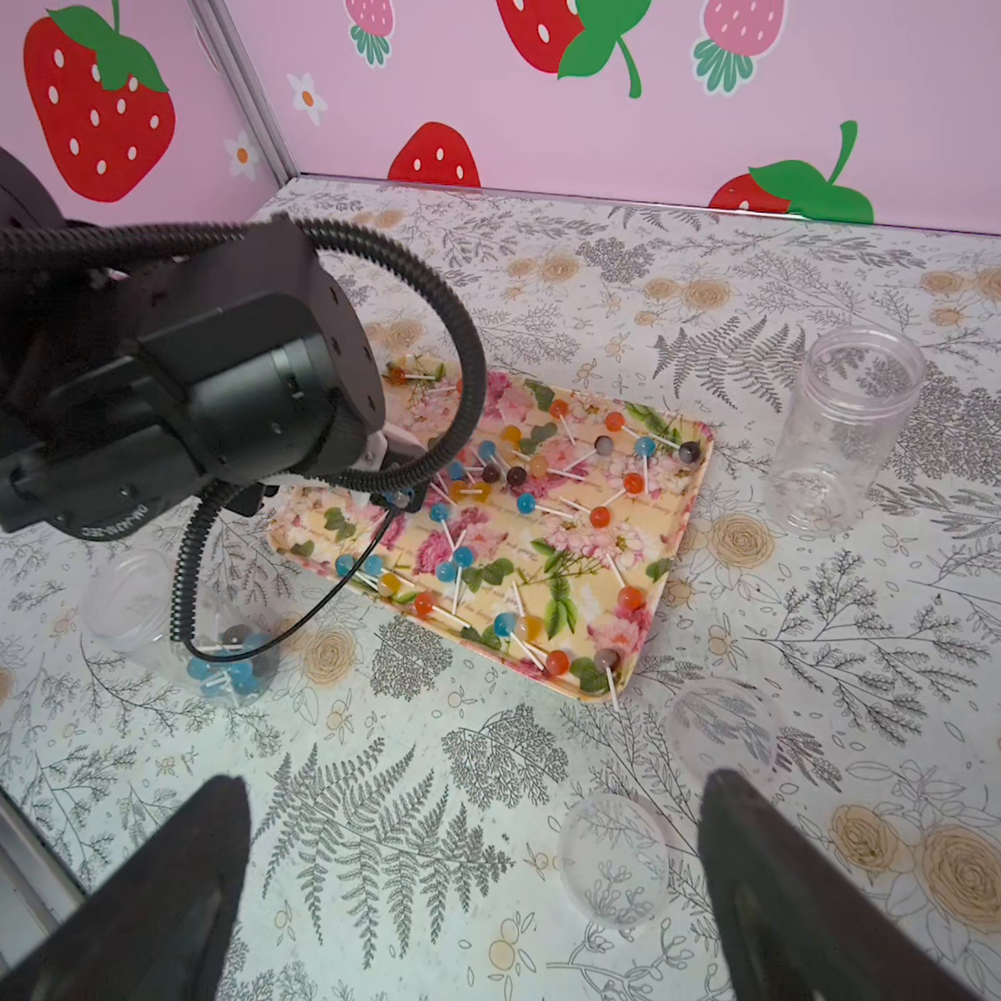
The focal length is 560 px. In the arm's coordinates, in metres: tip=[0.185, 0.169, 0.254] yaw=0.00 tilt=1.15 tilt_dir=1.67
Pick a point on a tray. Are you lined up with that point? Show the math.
Tray: at (662, 536)
Spot straight below the gripper: (578, 916)
Gap right in the picture ~ 0.080 m
Gap up in the picture ~ 0.196 m
Picture right, in the arm's axes = (cos(yaw), sin(yaw)) = (cos(0.00), sin(0.00)) = (1.000, 0.000)
Picture up, in the arm's axes = (-sin(yaw), cos(yaw)) = (0.000, 1.000)
Move = gap right * picture right + gap up * picture up = 0.080 * (1.000, 0.000) + 0.196 * (0.000, 1.000) = (0.080, 0.196) m
Goal = tip + move = (0.185, 0.169) + (0.080, 0.196) = (0.265, 0.365) m
Length of the move = sqrt(0.080**2 + 0.196**2) = 0.212 m
Lined up (within 0.02 m)? 0.212 >= 0.02, so no
